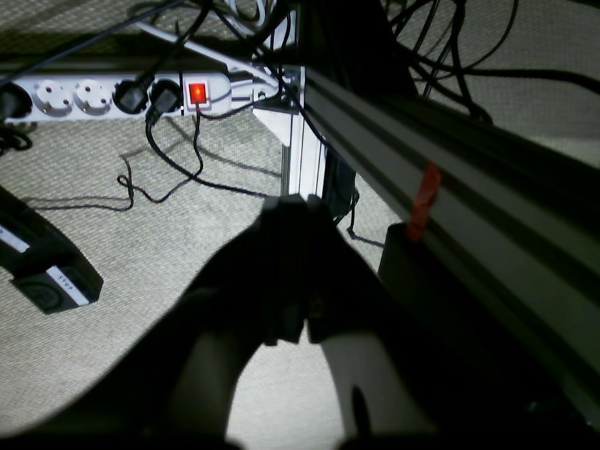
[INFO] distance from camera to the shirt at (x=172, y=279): not in this picture
[INFO] white power strip position in the image: (x=89, y=96)
[INFO] aluminium frame leg position in the image: (x=302, y=156)
